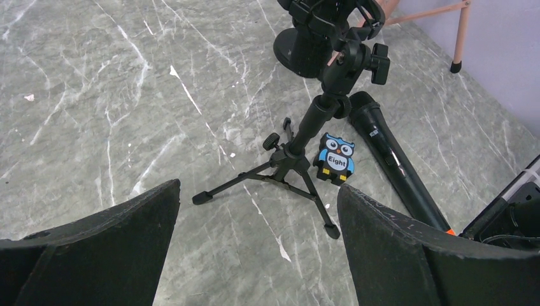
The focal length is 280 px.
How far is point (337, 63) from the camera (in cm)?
19.5
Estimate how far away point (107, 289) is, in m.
0.084
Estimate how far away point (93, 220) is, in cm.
9.0
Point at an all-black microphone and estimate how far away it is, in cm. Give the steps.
Pixel: (366, 119)
Opposite edges: (386, 174), (409, 161)
Span in the image = √((409 - 386)² + (174 - 161)²) = 26 px
Physical span ≈ 3.7 cm
Distance = focal length × physical span / span in the image = 280 × 3.7 / 26 = 39.8 cm
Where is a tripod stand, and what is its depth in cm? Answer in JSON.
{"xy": [355, 60], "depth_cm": 18.4}
